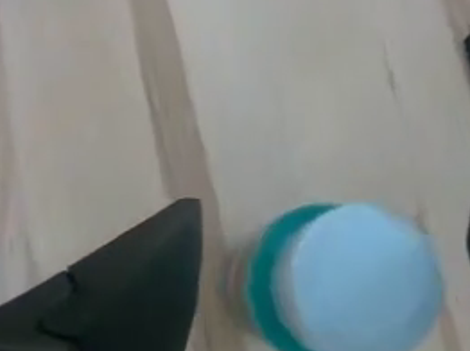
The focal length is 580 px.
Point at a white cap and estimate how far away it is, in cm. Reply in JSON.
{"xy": [356, 273], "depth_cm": 10.1}
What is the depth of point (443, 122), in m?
0.223
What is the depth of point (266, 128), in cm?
20.7
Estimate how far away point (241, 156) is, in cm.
20.3
